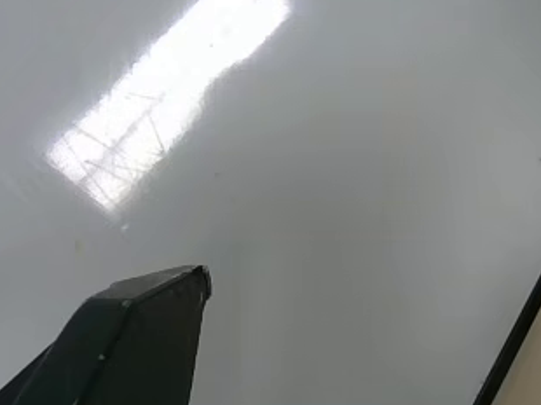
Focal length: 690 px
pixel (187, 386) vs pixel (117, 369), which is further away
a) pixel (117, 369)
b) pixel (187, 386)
b

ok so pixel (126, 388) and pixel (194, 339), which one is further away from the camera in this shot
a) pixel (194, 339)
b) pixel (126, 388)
a

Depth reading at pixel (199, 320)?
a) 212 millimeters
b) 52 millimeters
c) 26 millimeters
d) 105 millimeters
d

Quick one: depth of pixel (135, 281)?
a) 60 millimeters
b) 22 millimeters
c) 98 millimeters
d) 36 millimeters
c

